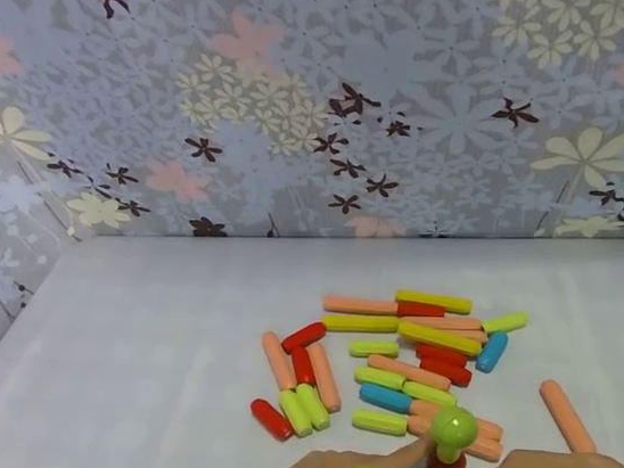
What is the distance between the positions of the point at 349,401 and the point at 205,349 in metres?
0.178

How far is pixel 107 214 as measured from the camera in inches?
30.23

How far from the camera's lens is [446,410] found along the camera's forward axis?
0.395 m

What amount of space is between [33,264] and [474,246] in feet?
1.919

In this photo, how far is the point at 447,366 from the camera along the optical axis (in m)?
0.546

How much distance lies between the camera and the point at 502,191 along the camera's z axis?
62.6cm

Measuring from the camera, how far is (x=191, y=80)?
55.1cm

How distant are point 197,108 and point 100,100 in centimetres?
10.6

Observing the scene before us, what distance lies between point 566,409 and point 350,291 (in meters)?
0.272

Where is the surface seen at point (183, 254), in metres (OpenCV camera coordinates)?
(-0.176, 0.032, 0.763)

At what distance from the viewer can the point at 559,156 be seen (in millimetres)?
546

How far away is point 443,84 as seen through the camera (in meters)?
0.493

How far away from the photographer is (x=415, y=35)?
1.489ft

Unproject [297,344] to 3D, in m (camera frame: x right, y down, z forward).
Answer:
(-0.015, 0.134, 0.588)

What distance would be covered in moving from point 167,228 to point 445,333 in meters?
0.428

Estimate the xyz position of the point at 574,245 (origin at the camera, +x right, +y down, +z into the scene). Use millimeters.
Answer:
(335, 17, 688)

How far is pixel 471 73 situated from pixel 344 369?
0.330 metres

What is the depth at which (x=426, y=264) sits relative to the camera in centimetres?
69.0
